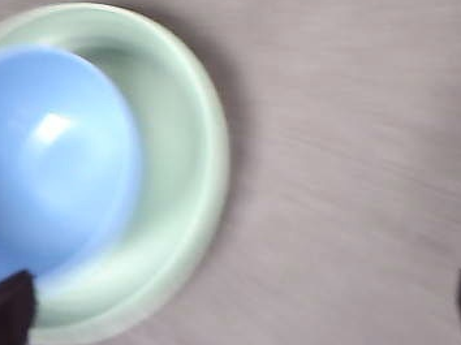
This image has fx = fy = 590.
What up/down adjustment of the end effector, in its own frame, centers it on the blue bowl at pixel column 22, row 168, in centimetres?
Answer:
down by 6.9
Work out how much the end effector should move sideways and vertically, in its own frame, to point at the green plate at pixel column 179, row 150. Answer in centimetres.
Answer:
left by 4.0, then down by 5.3
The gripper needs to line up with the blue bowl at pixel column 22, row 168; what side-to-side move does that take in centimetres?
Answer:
left by 13.6
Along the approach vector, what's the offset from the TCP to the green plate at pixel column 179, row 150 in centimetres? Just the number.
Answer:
21.3
